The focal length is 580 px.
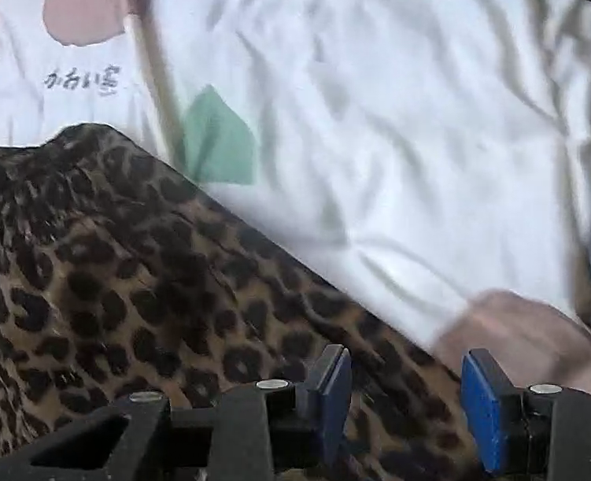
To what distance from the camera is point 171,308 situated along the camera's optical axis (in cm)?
29.1

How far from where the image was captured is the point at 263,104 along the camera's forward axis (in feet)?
1.082

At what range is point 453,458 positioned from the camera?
0.220 metres

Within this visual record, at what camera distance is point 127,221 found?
1.035 ft

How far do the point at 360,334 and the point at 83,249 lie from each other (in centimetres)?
15.0

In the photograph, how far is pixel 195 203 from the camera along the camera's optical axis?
1.040 feet

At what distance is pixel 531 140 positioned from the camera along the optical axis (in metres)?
0.245

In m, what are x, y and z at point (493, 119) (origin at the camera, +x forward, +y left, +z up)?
(0.257, -0.090, 0.057)

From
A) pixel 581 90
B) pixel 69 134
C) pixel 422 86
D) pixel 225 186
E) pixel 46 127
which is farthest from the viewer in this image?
pixel 46 127

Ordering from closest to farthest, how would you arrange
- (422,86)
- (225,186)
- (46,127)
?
(422,86) → (225,186) → (46,127)

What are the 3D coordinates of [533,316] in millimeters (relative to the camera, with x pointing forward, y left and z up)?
(232, -99, -33)

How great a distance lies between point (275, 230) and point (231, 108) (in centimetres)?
8.4

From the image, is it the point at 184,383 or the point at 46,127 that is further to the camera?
the point at 46,127

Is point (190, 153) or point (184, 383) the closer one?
point (184, 383)

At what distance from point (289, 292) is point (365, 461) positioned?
8.9cm

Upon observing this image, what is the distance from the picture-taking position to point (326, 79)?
12.30 inches

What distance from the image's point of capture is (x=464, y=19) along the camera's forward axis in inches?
10.88

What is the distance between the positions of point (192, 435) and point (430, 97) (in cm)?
22.9

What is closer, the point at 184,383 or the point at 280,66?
the point at 184,383

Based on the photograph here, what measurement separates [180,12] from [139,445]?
14.49 inches

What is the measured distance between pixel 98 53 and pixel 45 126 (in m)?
0.072

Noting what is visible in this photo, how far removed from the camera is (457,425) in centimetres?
23.1

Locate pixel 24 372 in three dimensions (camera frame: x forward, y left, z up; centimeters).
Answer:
(28.5, 14.7, -6.9)
